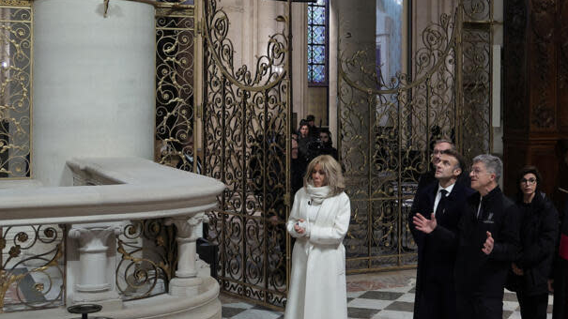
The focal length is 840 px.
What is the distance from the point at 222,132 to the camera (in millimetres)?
8466

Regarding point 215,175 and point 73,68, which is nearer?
point 73,68

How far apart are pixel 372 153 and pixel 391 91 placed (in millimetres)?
772

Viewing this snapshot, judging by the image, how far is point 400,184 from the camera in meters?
10.00

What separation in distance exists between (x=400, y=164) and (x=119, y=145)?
3.80 meters

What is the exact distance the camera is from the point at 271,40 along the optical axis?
774cm

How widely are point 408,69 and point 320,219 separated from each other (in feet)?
54.5

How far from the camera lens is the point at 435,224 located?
5.17m

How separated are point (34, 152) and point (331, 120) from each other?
14.4 metres

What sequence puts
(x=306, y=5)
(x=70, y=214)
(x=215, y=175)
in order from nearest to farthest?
1. (x=70, y=214)
2. (x=215, y=175)
3. (x=306, y=5)

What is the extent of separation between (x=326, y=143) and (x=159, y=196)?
5206 mm

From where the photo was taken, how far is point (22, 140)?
8456mm

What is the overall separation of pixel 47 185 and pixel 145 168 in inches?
56.6

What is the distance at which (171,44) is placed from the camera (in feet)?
26.5

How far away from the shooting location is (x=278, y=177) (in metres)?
7.93

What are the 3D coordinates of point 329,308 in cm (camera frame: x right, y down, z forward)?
(30, 99, 557)

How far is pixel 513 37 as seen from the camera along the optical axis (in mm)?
9650

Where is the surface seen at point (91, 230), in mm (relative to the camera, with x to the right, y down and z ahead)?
(-1083, 399, 4732)

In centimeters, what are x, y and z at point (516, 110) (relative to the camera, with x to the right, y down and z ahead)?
(269, -57, 959)

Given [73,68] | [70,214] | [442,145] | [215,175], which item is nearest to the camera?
[70,214]

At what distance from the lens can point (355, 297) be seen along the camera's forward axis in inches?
333

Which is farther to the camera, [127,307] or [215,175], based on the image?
[215,175]

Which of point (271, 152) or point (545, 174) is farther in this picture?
point (545, 174)
